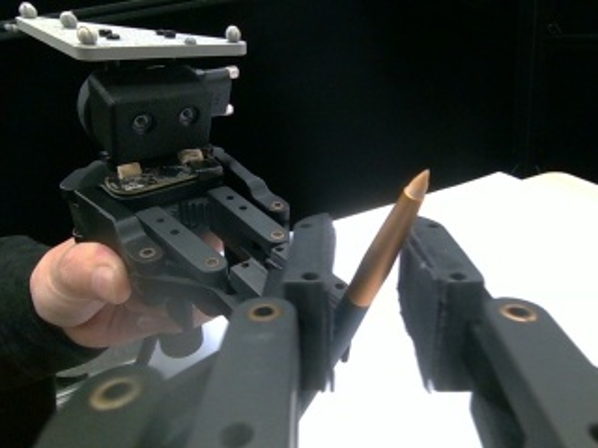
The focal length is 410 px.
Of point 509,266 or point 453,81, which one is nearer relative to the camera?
point 509,266

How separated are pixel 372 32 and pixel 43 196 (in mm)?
1026

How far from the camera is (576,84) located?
3.772ft

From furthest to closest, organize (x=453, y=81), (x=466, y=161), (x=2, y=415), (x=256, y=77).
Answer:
(x=466, y=161) → (x=453, y=81) → (x=256, y=77) → (x=2, y=415)

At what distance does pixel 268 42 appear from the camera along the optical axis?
111.5 cm

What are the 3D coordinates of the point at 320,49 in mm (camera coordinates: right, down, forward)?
(64, -498, 1150)

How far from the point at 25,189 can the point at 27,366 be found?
1.06m

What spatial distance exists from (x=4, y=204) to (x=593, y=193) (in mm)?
1326

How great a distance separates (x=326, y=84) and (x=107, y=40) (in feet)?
3.61

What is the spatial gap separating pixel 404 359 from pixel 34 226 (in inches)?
46.76

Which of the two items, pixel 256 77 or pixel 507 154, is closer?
pixel 256 77

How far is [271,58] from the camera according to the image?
1132 millimetres

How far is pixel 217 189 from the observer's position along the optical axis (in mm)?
181

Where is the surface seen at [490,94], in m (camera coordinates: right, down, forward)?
(0.646, -0.438, 1.315)

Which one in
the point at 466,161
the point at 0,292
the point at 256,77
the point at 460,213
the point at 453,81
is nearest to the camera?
the point at 0,292

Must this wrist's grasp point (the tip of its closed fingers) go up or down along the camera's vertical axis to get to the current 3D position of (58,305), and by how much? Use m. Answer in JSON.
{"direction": "down", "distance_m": 0.032}

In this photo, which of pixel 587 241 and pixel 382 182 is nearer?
pixel 587 241

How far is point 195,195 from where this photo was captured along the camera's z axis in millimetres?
183

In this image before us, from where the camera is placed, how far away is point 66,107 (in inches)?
42.32

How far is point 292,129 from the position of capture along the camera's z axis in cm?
122.0

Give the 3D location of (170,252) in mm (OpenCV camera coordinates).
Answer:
(-43, 10, 143)

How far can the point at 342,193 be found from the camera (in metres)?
1.33

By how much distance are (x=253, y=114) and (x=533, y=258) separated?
0.94 m

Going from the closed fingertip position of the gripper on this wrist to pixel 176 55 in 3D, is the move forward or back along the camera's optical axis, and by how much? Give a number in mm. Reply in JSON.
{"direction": "forward", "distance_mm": 48}

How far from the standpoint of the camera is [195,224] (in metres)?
0.19

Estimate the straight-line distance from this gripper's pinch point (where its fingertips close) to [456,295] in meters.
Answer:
0.04

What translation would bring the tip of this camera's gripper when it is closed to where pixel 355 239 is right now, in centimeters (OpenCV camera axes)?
(5.2, 1.3, 37.5)
